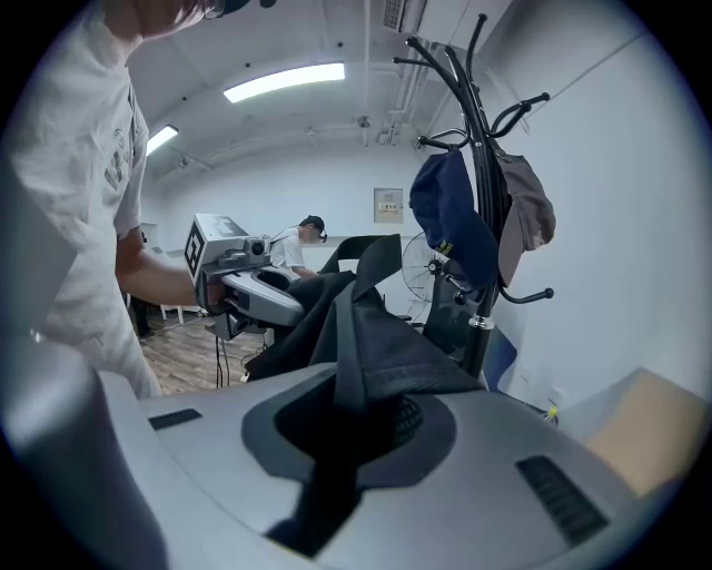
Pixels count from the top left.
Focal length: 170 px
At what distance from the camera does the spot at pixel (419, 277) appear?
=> 1916 millimeters.
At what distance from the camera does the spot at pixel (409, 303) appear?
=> 2633 millimeters.
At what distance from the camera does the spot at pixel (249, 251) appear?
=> 191 millimeters.
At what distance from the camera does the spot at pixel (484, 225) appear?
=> 237 millimeters.
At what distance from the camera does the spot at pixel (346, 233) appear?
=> 2551 millimeters.
